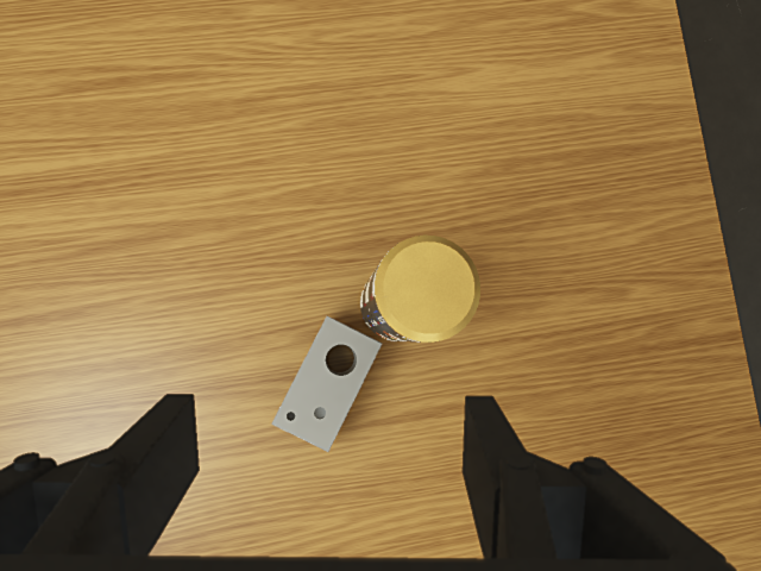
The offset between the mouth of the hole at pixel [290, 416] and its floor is 0.8 centimetres.
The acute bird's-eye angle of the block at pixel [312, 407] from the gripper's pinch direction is 64°.
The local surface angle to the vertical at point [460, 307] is 90°.
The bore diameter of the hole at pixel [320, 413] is 0.7 centimetres.
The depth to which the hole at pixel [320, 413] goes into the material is 0.5 centimetres.
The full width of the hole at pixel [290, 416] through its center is 0.6 centimetres.
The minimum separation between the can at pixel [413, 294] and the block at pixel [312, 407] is 0.5 centimetres.
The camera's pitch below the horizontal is 83°.
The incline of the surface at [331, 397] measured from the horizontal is 0°.
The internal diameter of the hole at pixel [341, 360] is 2.0 centimetres.
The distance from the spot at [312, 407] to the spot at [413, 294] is 12.6 centimetres.
